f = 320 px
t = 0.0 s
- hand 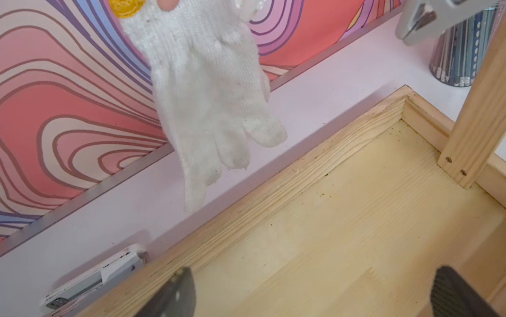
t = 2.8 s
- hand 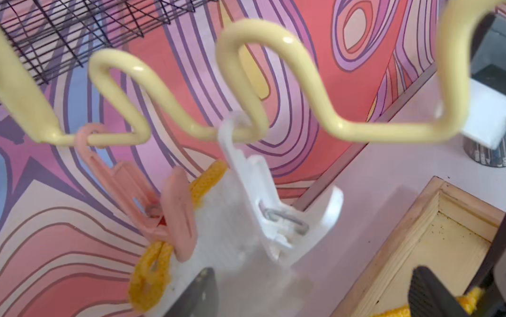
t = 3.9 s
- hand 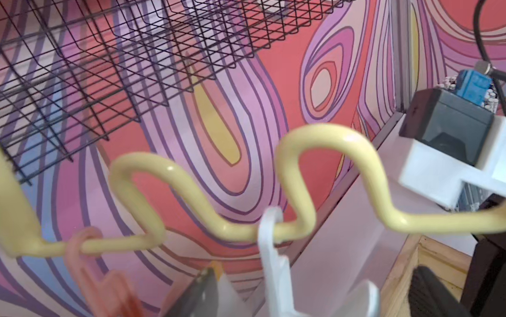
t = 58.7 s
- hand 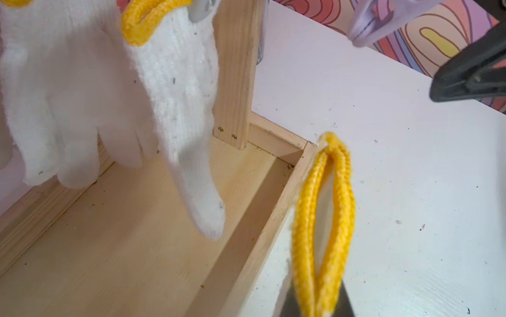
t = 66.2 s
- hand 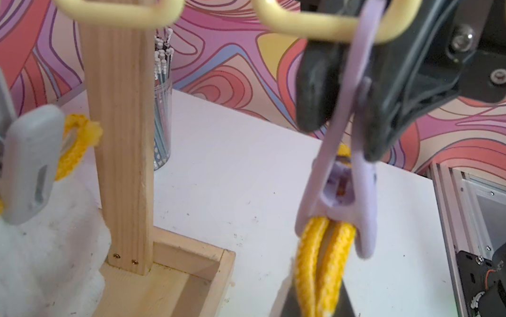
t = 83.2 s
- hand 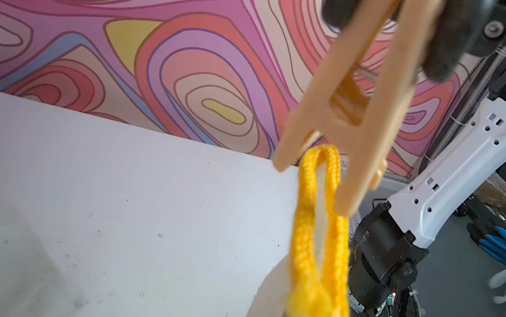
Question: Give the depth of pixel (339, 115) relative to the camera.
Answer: Close to 6.3 cm.

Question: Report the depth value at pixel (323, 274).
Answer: Roughly 8.9 cm.

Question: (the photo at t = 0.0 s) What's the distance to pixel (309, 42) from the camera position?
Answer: I'd say 54.5 cm.

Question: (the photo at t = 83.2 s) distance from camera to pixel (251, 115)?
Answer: Pixel (251, 115) sits about 67.5 cm away.

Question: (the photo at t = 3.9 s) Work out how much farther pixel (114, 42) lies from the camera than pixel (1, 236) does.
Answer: Approximately 19.8 cm.

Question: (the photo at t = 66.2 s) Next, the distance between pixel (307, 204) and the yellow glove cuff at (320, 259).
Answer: roughly 1.4 cm

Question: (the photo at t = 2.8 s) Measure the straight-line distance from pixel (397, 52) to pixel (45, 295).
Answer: Approximately 58.6 cm.

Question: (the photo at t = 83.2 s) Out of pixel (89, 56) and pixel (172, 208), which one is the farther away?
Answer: Pixel (89, 56).

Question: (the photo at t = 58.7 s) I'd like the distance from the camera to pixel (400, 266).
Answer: Estimated at 39.7 cm.

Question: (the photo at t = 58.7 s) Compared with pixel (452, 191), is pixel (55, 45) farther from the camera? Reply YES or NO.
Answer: NO

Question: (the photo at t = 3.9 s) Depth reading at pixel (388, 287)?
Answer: The depth is 37.6 cm.

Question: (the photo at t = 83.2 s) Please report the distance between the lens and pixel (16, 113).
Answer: I'd estimate 57.7 cm.

